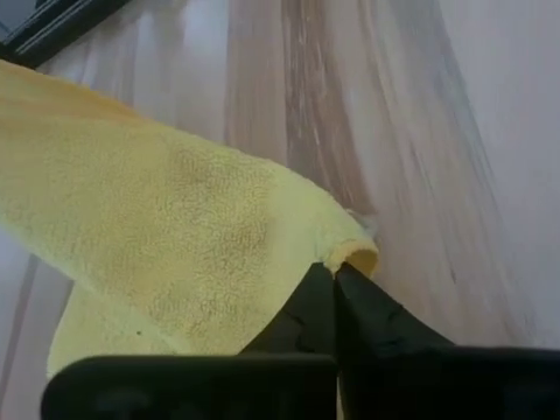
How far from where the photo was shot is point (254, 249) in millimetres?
163

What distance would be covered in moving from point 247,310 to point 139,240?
2.33 inches

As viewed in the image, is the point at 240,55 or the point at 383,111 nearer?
the point at 383,111

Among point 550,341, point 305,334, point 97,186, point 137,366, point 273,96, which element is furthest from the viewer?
point 273,96

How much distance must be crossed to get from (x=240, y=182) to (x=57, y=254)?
0.085 m

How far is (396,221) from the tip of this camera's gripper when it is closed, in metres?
0.059

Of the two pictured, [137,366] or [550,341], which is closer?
[137,366]

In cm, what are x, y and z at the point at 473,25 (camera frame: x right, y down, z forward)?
(8.7, -8.3, 16.8)

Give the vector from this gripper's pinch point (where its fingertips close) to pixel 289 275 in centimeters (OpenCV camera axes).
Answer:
(-0.8, 0.7, 4.2)

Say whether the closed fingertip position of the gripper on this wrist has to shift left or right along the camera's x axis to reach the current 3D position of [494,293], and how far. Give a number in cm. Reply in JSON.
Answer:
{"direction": "right", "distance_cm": 6.0}

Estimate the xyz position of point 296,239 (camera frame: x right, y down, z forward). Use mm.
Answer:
(7, 12, 148)

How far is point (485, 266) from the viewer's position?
13.1 cm

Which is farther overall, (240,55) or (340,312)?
(240,55)

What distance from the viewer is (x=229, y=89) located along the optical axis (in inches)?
9.59

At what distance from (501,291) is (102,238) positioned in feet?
0.526

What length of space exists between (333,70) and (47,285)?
243 mm

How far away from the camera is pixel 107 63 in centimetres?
35.5

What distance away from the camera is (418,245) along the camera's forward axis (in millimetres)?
145

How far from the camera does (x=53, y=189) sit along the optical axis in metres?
0.168

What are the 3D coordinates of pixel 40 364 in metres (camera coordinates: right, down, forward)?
(-0.153, 0.099, 0.242)

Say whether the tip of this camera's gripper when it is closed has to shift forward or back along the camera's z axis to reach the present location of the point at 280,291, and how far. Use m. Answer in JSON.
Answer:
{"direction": "forward", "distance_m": 0.044}

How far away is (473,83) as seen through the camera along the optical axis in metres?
0.158

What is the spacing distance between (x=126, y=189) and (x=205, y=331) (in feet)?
0.242

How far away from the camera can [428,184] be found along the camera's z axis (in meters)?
0.152

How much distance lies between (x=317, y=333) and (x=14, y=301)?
30.6cm

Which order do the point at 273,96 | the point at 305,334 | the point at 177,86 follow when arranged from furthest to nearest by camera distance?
the point at 177,86, the point at 273,96, the point at 305,334

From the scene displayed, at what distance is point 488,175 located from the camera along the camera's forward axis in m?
0.141
